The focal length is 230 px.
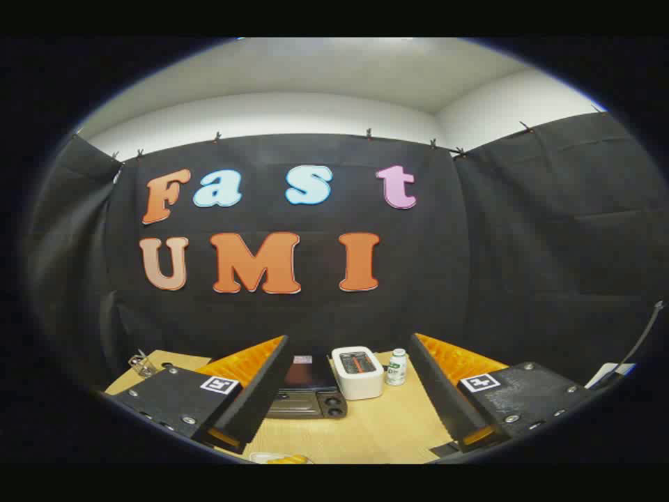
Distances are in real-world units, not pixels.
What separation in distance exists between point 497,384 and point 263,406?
11.2cm

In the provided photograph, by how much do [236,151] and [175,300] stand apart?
87.9 centimetres

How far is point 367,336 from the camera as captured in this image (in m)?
0.980

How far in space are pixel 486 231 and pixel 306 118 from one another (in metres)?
1.520

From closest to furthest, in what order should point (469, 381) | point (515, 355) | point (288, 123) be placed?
1. point (469, 381)
2. point (515, 355)
3. point (288, 123)

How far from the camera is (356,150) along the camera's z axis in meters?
1.054

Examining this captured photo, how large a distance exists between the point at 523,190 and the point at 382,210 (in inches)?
28.26

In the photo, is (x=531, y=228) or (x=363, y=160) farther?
(x=363, y=160)

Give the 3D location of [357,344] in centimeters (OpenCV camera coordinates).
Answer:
(10.2, 49.7, 97.0)

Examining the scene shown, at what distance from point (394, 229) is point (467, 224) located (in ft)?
1.509

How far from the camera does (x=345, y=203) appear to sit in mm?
1019

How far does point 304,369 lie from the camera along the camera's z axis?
1.825 feet

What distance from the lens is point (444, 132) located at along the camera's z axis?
5.310ft

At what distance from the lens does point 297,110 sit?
1.449 m

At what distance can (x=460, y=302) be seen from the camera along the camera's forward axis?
1054 mm

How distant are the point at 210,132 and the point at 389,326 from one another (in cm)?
191.5

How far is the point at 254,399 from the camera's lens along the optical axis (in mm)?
80

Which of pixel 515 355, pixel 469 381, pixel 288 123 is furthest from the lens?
pixel 288 123

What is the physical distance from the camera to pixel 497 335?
0.837 m

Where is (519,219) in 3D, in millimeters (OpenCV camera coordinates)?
(851, -180, 794)

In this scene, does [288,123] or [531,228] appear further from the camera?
[288,123]

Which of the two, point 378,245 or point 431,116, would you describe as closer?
point 378,245

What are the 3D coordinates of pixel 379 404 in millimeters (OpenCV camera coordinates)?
(128, 539, 539)
